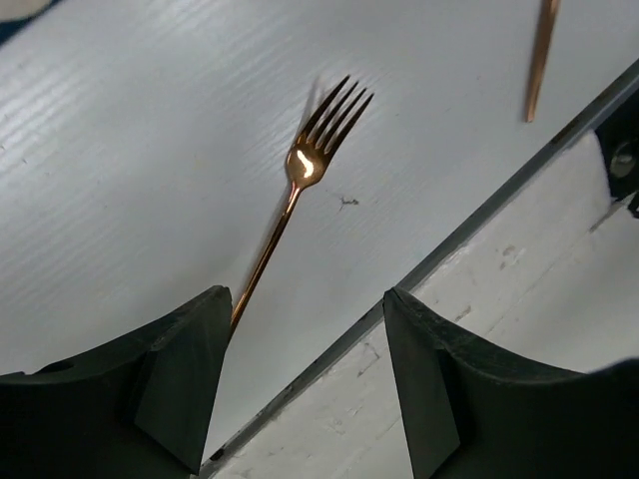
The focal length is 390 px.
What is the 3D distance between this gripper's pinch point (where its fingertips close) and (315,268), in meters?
0.092

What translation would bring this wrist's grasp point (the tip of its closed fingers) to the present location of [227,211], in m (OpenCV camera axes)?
(-0.045, -0.034, 0.059)

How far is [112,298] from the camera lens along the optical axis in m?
0.195

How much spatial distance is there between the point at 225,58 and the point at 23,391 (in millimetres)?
177

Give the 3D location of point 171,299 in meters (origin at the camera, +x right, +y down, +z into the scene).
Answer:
(-0.081, 0.029, 0.208)

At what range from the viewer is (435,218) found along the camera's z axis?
10.68 inches

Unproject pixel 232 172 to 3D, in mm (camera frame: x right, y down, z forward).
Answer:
(-47, -38, 204)

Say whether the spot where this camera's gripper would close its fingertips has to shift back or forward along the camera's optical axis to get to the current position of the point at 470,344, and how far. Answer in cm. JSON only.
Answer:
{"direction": "back", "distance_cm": 6.4}

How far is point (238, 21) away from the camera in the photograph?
0.185m

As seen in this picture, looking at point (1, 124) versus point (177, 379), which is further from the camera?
point (1, 124)

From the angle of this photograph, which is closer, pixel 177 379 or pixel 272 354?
pixel 177 379

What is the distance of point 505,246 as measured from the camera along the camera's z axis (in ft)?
0.984

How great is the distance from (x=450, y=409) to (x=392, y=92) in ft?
0.657

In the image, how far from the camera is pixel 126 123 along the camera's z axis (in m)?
0.177

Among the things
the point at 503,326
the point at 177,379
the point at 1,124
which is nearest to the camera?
the point at 177,379

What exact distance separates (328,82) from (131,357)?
18.0 centimetres

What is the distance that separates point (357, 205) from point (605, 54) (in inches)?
9.47

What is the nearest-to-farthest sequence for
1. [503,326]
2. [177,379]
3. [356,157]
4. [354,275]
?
[177,379] < [356,157] < [354,275] < [503,326]

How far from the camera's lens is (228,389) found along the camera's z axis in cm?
23.7

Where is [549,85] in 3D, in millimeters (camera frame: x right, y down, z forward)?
(167, -117, 284)

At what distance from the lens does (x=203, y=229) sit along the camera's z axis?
0.206m

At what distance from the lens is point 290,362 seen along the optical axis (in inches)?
9.93

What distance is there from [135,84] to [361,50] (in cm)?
12.0

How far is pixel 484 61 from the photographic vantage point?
25.4 centimetres

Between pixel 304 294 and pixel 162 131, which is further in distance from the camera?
pixel 304 294

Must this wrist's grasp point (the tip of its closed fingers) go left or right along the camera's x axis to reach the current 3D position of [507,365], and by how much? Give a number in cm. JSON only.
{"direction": "right", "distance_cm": 3.9}

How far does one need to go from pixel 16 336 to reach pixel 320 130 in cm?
18.2
